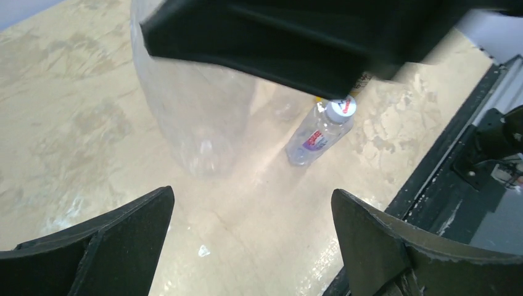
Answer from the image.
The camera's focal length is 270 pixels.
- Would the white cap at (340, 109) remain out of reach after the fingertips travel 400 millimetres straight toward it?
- no
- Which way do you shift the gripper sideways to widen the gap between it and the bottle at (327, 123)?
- left
